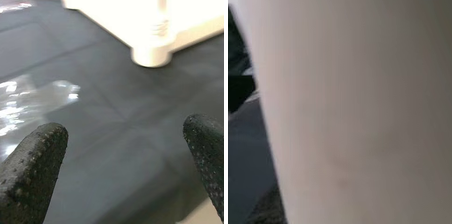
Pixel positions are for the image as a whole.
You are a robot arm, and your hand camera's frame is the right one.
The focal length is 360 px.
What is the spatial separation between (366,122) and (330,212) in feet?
0.057

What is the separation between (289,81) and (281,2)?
0.39 inches

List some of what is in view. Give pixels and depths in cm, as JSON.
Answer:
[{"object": "leg", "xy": [437, 109], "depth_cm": 4.2}]

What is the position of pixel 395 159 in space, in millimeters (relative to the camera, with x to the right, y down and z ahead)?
(7, 6, 46)

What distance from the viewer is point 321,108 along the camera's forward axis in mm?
46

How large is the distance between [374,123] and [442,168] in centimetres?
1.1

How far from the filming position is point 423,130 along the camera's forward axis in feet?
0.142

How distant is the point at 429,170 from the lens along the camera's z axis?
4.5 centimetres

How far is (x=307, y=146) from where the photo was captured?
2.00 inches

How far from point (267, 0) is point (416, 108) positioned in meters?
0.022

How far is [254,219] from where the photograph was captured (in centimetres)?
7.5

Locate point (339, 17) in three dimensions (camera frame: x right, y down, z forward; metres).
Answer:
(0.000, -0.011, 0.040)

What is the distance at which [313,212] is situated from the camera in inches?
2.23

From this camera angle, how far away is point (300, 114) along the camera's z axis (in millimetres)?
49

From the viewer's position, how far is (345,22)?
0.131 feet
